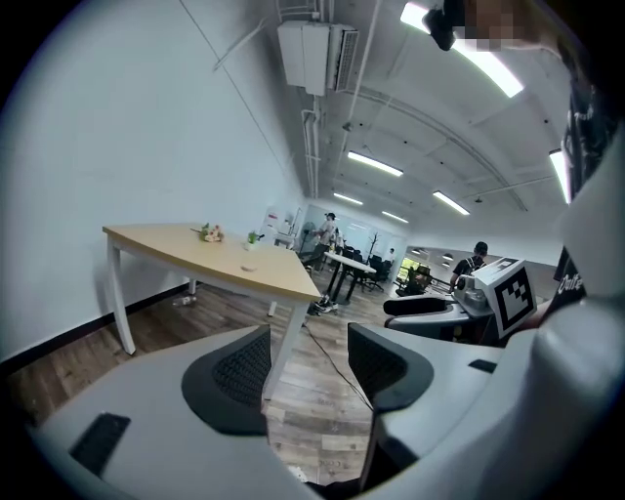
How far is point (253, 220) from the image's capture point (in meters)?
2.575

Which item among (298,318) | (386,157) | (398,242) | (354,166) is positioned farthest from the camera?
(398,242)

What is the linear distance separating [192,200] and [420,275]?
4.201m

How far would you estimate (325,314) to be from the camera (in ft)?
6.528

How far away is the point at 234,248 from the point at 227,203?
118.8cm

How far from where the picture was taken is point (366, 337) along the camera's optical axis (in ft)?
0.229

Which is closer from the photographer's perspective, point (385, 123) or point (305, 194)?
point (385, 123)

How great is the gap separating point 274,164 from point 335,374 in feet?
10.699

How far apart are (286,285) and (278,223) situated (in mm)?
3006

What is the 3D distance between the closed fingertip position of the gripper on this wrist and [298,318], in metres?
0.508

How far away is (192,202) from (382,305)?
3.843m

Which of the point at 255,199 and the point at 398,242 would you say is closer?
the point at 255,199

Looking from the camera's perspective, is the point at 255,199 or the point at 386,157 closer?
the point at 255,199

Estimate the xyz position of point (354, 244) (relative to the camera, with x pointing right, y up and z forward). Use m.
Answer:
(1.543, 0.264, 5.102)

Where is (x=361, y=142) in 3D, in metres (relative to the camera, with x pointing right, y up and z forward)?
(1.297, 2.832, 3.180)

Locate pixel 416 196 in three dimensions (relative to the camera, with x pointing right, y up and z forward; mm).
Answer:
(3838, 2024, 4557)

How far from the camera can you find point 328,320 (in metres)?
1.857

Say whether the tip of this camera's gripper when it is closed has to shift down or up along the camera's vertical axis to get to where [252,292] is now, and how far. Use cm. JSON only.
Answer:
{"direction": "down", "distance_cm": 9.1}

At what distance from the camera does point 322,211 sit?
521.8 cm

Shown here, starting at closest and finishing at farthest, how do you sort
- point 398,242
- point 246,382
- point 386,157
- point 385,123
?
point 246,382 → point 385,123 → point 386,157 → point 398,242

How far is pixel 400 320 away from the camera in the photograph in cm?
14.7

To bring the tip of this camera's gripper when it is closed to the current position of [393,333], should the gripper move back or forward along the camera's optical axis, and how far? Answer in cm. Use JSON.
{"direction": "back", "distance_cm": 4.4}

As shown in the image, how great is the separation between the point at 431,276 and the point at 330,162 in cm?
461.0

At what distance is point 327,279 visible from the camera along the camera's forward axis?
373.0cm

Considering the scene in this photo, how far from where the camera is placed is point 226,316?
1.256m

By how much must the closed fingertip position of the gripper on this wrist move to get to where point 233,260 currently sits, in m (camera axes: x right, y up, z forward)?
(-0.352, 0.017, 0.505)

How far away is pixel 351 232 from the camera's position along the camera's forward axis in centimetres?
512.4
